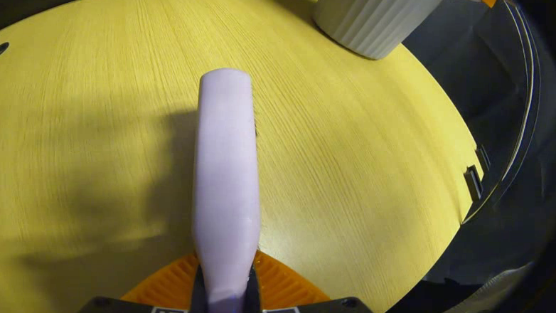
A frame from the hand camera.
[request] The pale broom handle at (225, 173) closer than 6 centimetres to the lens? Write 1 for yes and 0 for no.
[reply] 0
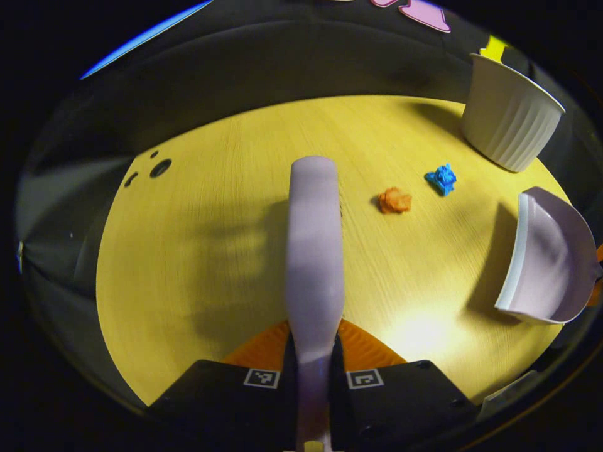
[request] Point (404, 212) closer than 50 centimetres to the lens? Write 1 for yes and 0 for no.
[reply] 1
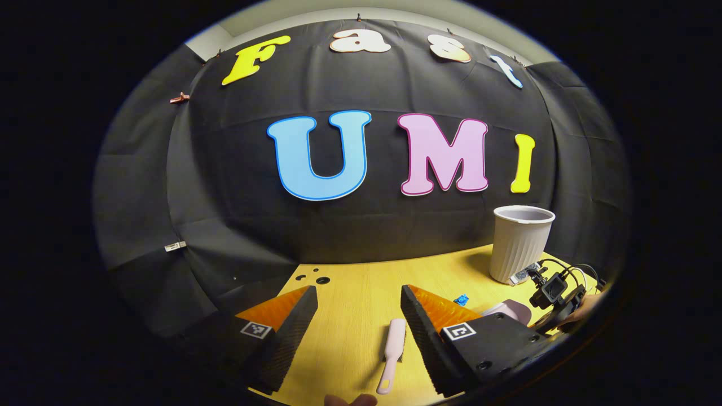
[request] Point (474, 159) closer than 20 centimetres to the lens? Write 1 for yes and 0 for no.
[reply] 0
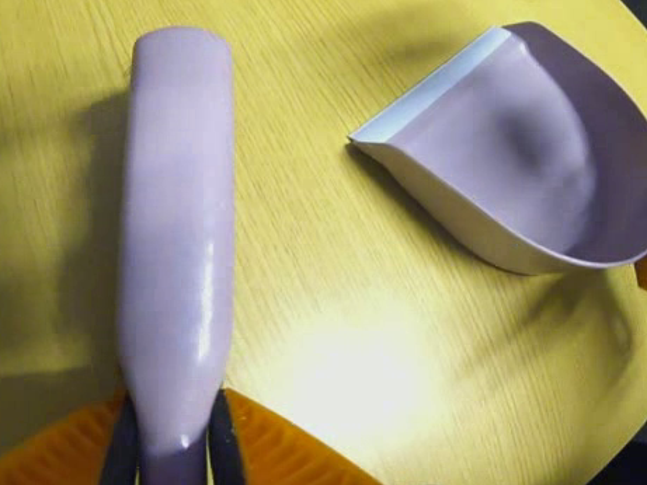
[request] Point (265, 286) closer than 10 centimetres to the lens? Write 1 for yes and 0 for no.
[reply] 0
